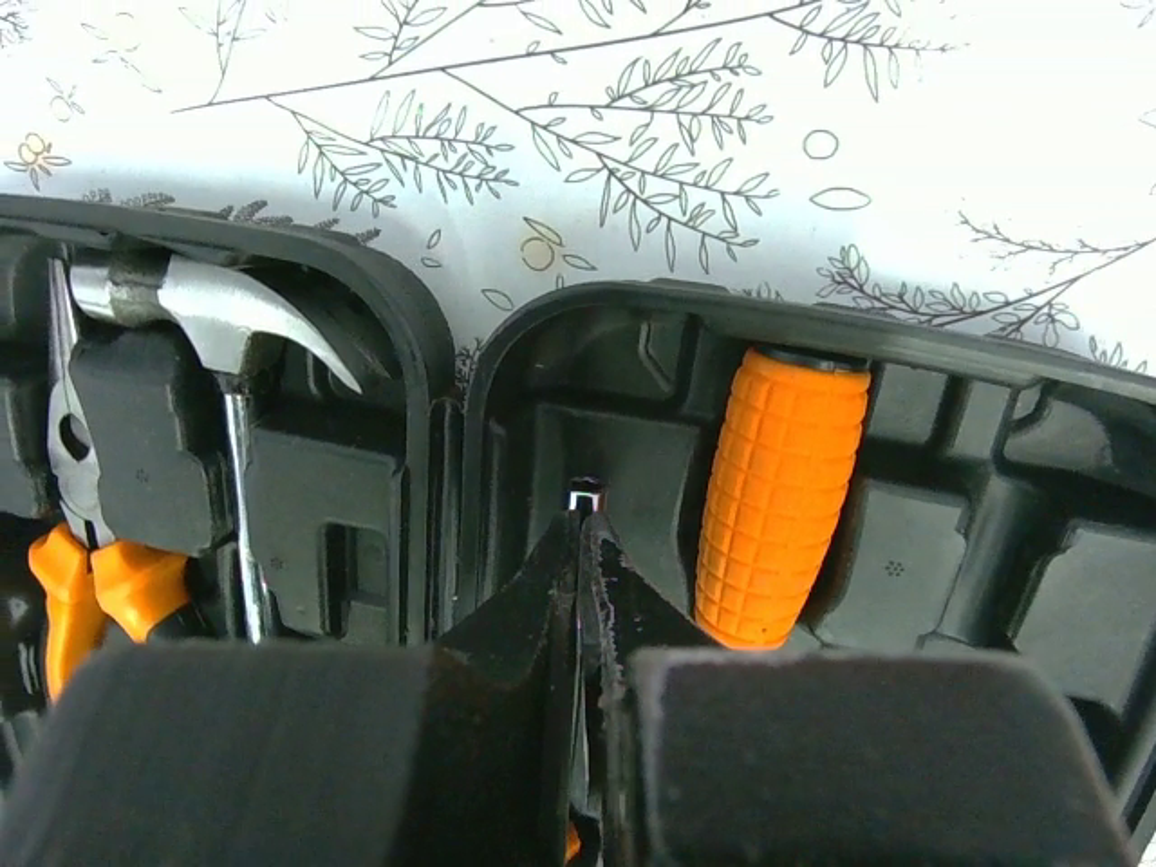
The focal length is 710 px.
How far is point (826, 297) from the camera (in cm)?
14.7
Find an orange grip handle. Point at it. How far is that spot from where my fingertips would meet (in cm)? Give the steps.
Where the fingertips would meet: pixel (581, 530), depth ~ 14.9 cm
Orange grip handle: pixel (792, 428), depth ~ 12.8 cm
Ahead = object depth - fingertip depth = 12.8 - 14.9 = -2.1 cm
Right of the fingertips ~ 3.8 cm
Down from the fingertips ~ -2.1 cm
Straight-line distance = sqrt(ahead**2 + right**2 + down**2) = sqrt((-2.1)**2 + 3.8**2 + (-2.1)**2) = 4.8 cm
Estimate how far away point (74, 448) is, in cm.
17.5
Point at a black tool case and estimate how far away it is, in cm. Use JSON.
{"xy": [997, 528], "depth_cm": 13.6}
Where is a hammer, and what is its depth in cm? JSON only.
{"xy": [235, 320], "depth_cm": 14.9}
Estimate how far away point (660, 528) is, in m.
0.15
